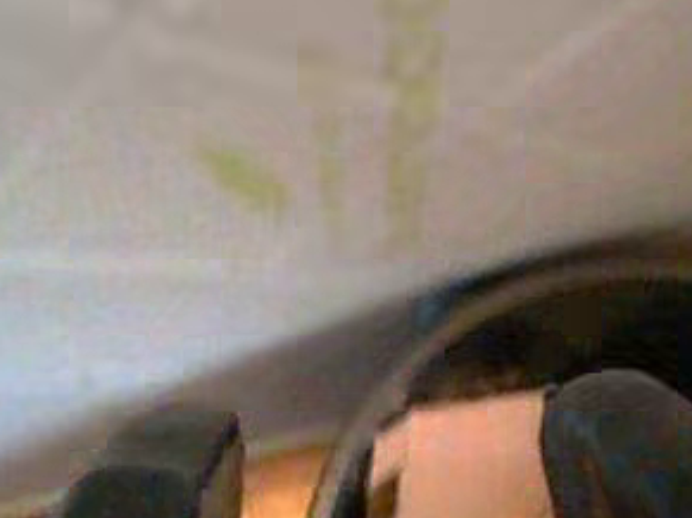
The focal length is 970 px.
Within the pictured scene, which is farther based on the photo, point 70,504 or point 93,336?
point 93,336

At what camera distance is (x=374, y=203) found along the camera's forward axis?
0.966 feet

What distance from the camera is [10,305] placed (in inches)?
11.45

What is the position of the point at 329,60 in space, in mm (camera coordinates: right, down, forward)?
(-3, -42, 209)

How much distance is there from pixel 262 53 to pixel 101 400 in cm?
28.0

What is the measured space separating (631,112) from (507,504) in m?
0.253

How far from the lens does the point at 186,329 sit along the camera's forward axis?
0.369 meters

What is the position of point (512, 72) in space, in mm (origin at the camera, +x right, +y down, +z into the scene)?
(41, -45, 239)

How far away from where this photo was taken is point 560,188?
33.1cm

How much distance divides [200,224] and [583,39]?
0.113 m

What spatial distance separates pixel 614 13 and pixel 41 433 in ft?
1.154

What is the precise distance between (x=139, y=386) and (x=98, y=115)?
0.251 meters

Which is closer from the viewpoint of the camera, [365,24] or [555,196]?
[365,24]

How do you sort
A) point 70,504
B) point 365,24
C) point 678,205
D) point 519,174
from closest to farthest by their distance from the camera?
point 70,504
point 365,24
point 519,174
point 678,205

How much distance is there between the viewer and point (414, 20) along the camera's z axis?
20.4cm

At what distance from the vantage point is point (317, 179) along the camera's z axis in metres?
0.266

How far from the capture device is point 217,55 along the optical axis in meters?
0.196

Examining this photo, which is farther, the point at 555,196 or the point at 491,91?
the point at 555,196

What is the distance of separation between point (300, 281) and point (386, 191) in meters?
0.071

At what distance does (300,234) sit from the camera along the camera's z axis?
0.995 feet

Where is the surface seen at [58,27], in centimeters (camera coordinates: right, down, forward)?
(-5.0, -4.0, 17.3)

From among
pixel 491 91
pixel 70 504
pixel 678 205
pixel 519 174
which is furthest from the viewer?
pixel 678 205

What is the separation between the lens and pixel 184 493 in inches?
2.84
